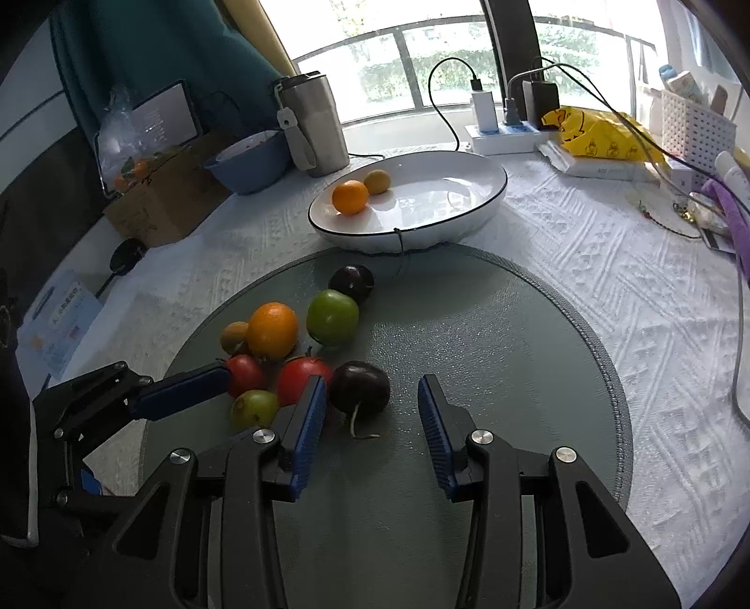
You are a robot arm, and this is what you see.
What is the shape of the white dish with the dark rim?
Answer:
The dish appears oval.
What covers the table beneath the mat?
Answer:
The table is covered with a white, textured cloth.
Grasp planning: width of the stemmed dark plum at x=359, y=386?
Answer:
29 mm
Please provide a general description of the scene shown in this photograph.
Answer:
Black gripper jaws extend over a table near a bright window, facing a cluster of small red, orange, green and dark fruits or vegetables. Behind the cluster is a dish holding two more items, and a metallic tumbler, a bowl, a cardboard box, a yellow packet and charging cables are arranged farther back. A teal curtain hangs at the upper left.
